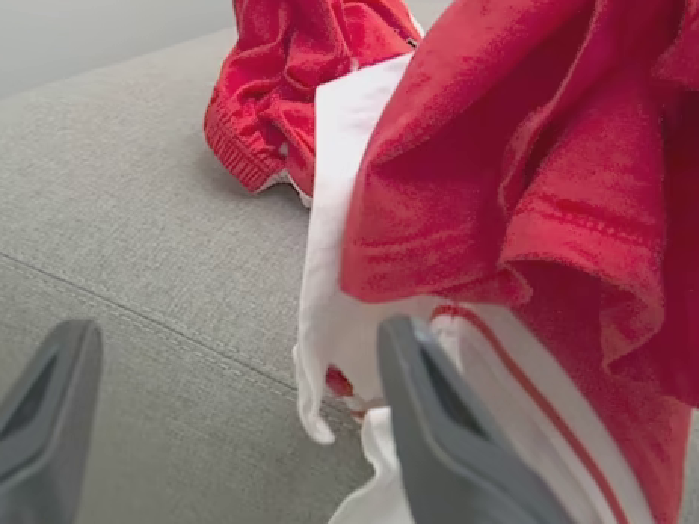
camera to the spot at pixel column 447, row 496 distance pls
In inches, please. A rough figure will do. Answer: Looks like 3 inches.
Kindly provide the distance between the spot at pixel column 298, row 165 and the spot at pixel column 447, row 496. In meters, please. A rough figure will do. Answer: Roughly 0.31 meters in a straight line.
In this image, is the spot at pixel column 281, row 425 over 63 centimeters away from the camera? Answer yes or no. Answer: No
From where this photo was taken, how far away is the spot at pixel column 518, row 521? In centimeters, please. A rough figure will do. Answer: The spot at pixel column 518, row 521 sits about 7 centimeters away.
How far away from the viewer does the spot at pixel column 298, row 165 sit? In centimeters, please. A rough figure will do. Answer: The spot at pixel column 298, row 165 sits about 38 centimeters away.
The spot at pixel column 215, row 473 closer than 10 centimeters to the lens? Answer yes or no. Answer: No
